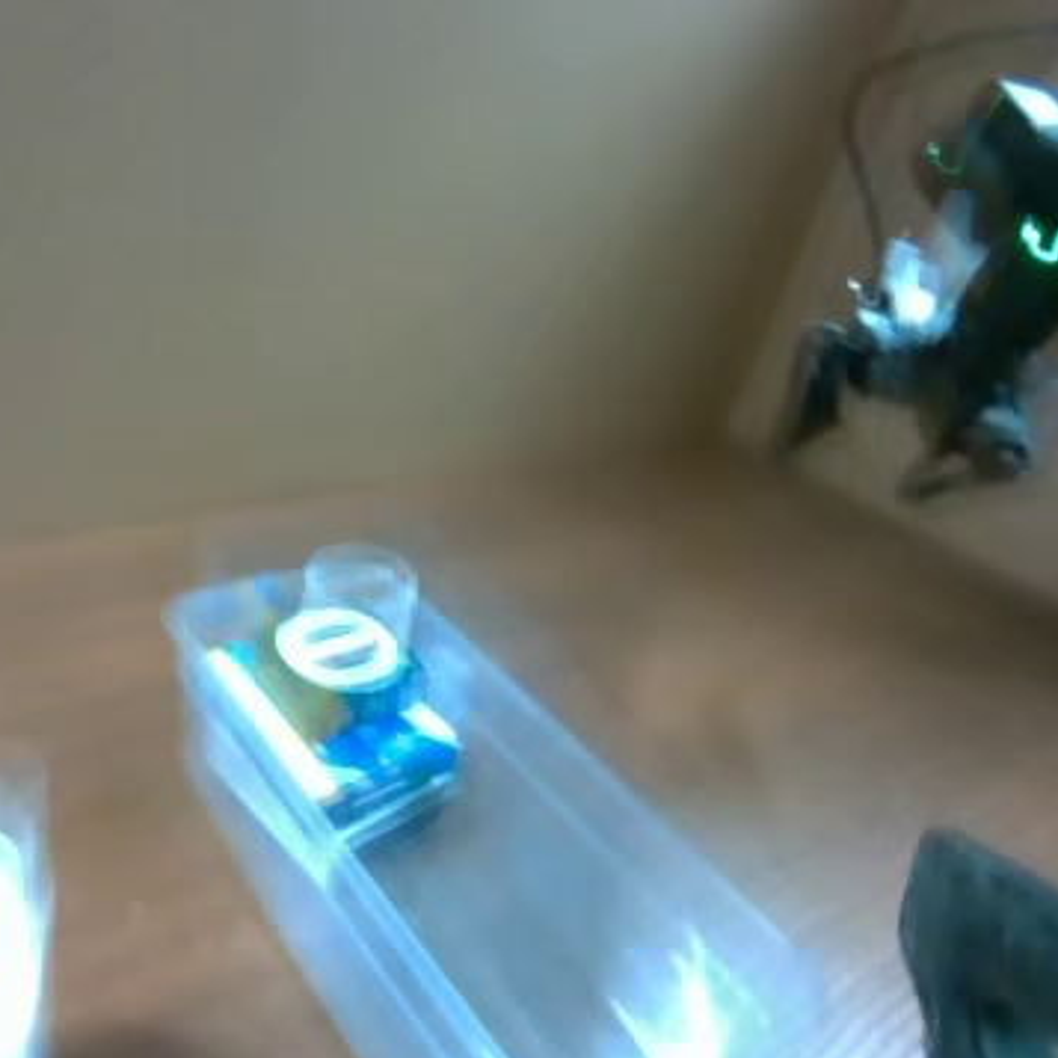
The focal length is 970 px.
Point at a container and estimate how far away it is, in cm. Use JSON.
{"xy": [514, 935], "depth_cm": 44.1}
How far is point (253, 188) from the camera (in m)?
0.64
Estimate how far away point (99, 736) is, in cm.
50.6
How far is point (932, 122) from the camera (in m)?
0.89
